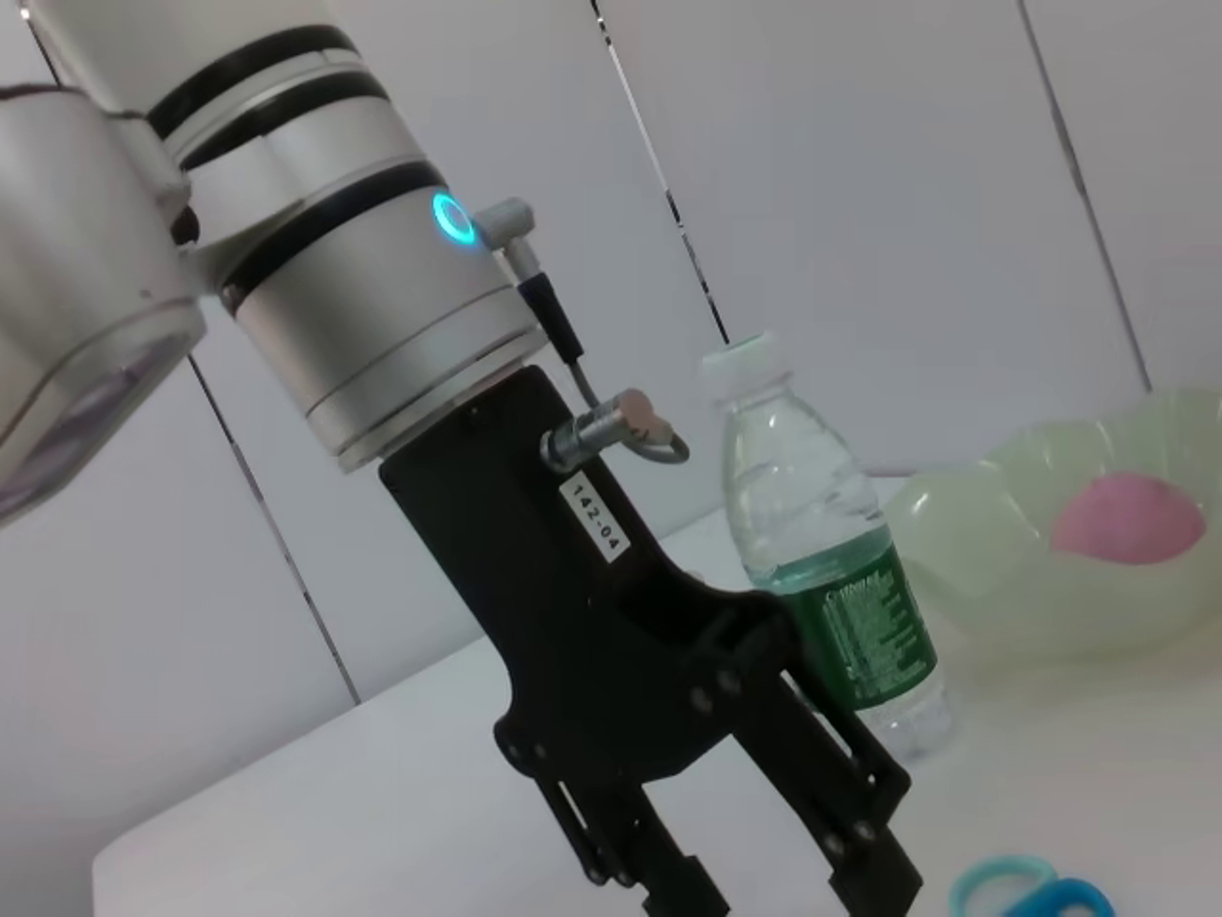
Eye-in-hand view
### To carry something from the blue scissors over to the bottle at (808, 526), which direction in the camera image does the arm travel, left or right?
Left

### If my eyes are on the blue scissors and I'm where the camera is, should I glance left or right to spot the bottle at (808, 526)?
Left

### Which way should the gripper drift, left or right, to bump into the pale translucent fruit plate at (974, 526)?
Right

